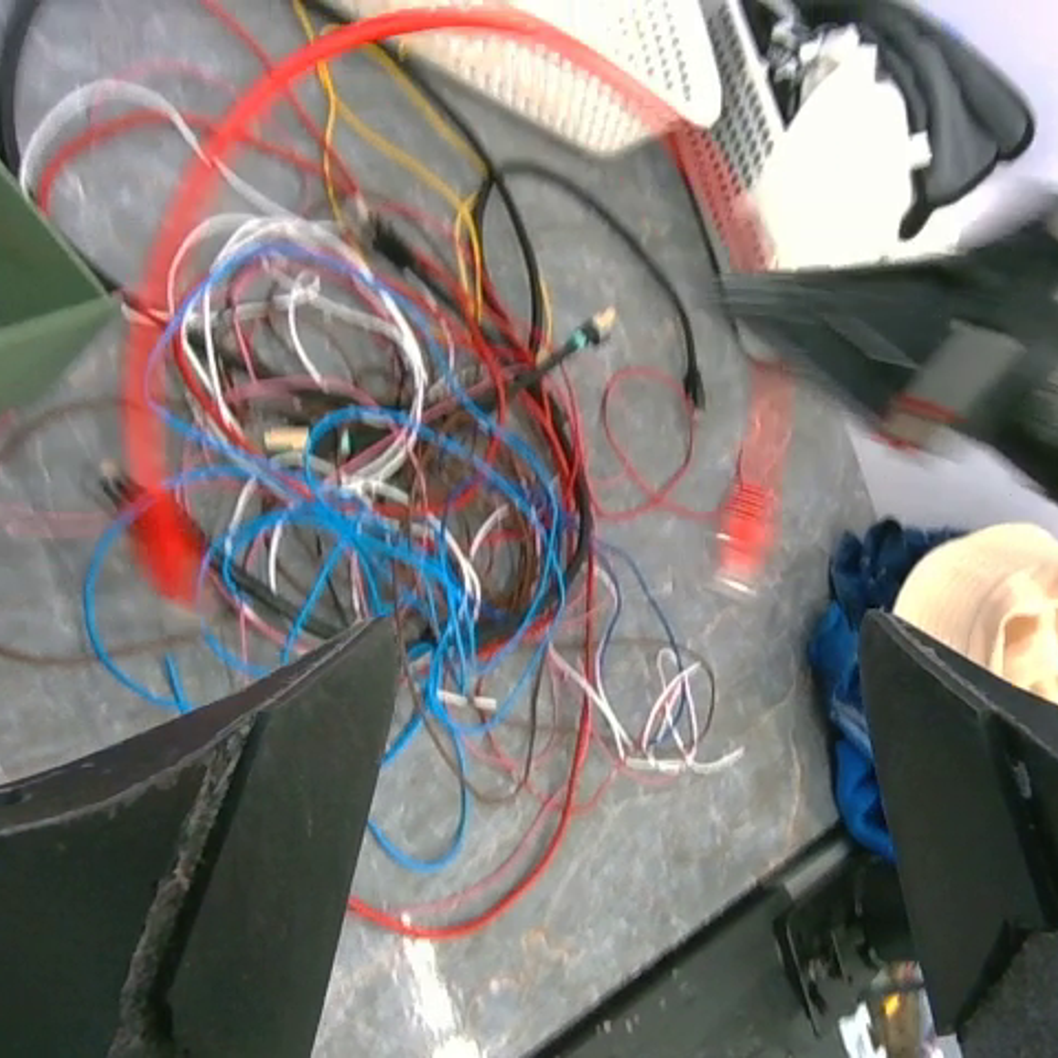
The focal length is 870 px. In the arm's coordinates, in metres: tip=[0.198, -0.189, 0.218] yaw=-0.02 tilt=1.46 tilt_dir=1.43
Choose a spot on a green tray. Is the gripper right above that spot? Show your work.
Green tray: pixel (3, 307)
Spot straight below the gripper: (137, 819)
Gap right in the picture ≈ -0.089 m
Gap up in the picture ≈ 0.143 m
Picture right, in the arm's axes = (cos(yaw), sin(yaw)) = (cos(-0.02), sin(-0.02)) = (1.000, -0.020)
Picture up, in the arm's axes = (-sin(yaw), cos(yaw)) = (0.020, 1.000)
Move = gap right * picture right + gap up * picture up = -0.089 * (1.000, -0.020) + 0.143 * (0.020, 1.000) = (-0.086, 0.145) m
New position = tip + move = (0.198, -0.189) + (-0.086, 0.145) = (0.112, -0.044) m
Distance to move = sqrt((-0.086)^2 + 0.145^2) = 0.169 m
Lined up (within 0.02 m)? 0.169 >= 0.02, so no
